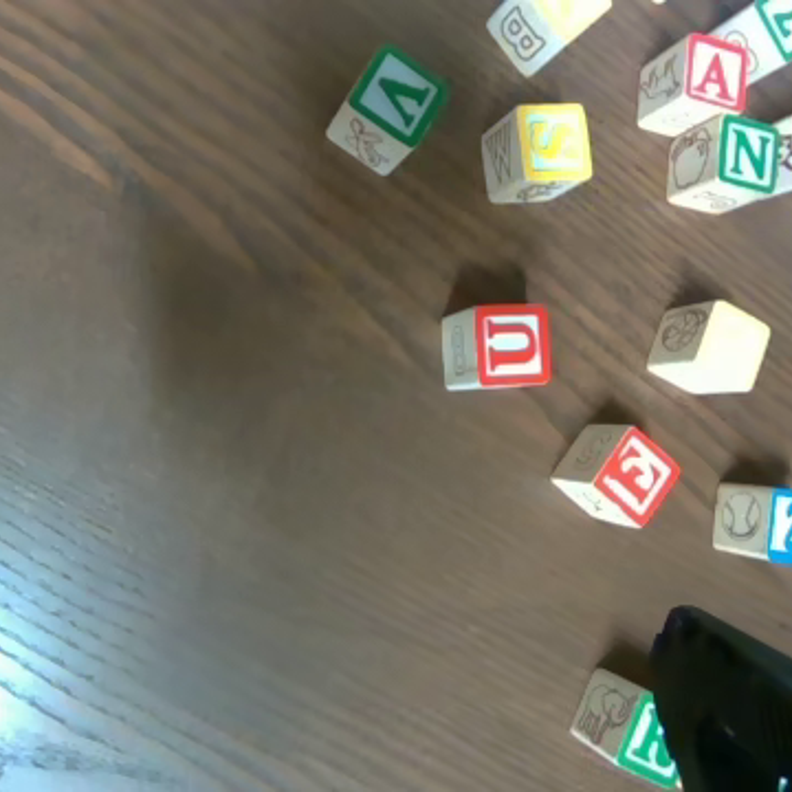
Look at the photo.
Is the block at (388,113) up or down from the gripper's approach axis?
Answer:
Up.
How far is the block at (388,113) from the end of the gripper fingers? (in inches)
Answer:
8.6 in.
